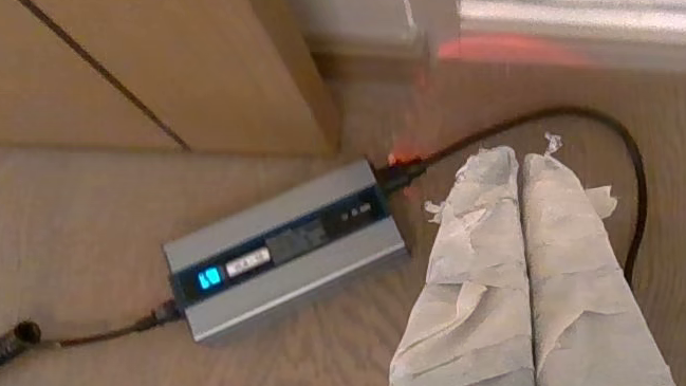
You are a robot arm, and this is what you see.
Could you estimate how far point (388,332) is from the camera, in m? 0.664
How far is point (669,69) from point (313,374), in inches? 19.1
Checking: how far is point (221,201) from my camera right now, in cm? 74.2
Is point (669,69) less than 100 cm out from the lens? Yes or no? yes
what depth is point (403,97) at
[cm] 74.3
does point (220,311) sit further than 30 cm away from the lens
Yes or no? yes
